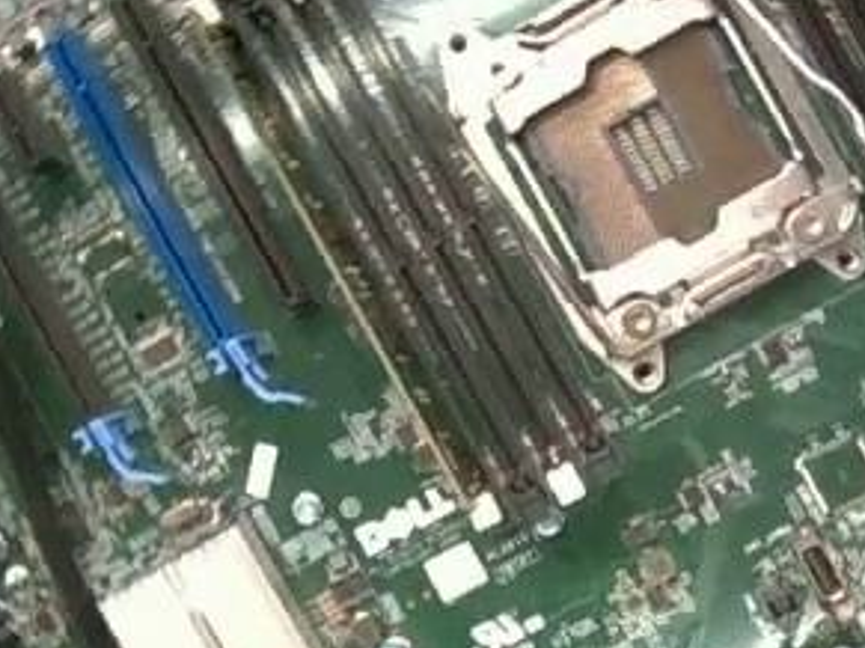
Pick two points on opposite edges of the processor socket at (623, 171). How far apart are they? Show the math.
Physical size ~ 7.7 cm
Opposite edges: (524, 233), (800, 63)
Apparent size = sqrt((800 - 524)**2 + (233 - 63)**2) = 324 px
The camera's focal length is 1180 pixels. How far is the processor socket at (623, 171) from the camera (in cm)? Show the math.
Depth = focal length * physical size / apparent size = 1180 * 7.7 / 324 = 28.0 cm
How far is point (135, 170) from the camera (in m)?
0.293
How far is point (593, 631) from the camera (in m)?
0.298
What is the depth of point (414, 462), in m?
0.301
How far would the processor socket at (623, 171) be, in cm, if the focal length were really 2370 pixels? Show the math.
Depth = focal length * physical size / apparent size = 2370 * 7.7 / 324 = 56.3 cm
